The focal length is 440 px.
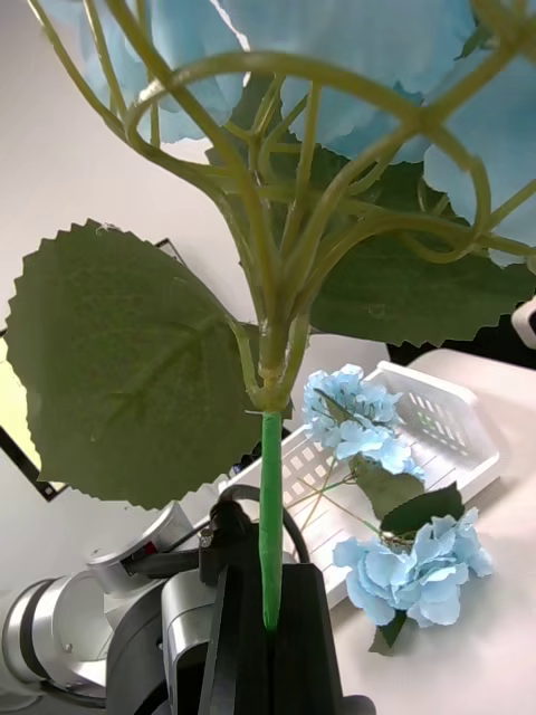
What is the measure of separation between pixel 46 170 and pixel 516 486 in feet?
7.391

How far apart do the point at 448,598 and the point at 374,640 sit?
0.115 meters

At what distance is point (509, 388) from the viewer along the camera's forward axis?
70.8 cm

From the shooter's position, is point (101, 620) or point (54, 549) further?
point (54, 549)

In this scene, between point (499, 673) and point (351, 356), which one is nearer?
point (499, 673)

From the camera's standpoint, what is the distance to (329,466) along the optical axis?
77.5 centimetres

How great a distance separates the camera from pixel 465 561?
17.63 inches

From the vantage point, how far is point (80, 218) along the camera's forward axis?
2.134 metres

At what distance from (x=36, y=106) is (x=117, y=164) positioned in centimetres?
40.5

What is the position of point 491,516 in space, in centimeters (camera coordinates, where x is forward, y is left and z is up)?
(52.5, -27.7, -19.0)

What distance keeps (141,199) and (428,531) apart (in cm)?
214.1

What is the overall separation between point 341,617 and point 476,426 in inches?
11.52

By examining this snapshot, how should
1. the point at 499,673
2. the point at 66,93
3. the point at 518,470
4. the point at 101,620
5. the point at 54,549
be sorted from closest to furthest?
the point at 101,620
the point at 499,673
the point at 518,470
the point at 66,93
the point at 54,549

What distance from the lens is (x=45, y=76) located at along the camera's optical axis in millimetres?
1932

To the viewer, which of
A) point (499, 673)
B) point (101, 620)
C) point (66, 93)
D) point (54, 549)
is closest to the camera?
point (101, 620)

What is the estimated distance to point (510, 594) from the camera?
43.4 cm

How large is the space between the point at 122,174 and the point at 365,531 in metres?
2.067

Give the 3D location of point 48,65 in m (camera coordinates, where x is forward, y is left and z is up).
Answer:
(1.925, 0.948, 1.304)

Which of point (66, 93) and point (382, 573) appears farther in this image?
point (66, 93)

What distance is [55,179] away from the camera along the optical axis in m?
2.056

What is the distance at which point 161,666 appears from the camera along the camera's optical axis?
183 millimetres

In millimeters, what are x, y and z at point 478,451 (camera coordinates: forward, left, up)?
(591, -293, -126)

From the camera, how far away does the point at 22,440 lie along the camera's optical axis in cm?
170.4
